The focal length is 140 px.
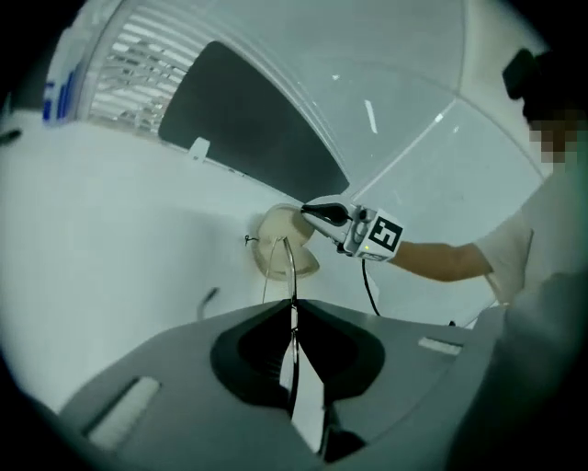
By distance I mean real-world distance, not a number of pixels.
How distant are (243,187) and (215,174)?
0.281ft

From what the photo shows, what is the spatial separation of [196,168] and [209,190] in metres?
0.075

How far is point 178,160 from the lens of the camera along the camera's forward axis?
0.783 ft

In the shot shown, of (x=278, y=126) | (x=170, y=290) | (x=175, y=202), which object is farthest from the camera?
(x=278, y=126)

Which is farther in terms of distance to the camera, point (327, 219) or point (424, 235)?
point (424, 235)

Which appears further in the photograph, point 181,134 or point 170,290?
point 181,134

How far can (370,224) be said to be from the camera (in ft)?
0.753

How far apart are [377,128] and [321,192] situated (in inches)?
15.93

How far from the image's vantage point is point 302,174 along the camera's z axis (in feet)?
1.599

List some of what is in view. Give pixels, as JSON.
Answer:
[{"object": "glasses", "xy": [289, 263]}]

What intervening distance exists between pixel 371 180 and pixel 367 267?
579mm

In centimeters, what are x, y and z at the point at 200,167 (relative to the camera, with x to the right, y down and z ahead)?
(-23.1, -16.2, 28.6)

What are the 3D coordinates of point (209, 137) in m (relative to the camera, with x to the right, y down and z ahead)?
(-0.194, -0.218, 0.249)

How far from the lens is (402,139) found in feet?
2.019

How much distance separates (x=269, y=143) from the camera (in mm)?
336

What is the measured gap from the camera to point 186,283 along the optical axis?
160mm

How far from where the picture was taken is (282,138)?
0.338 metres

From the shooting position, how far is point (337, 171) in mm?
569
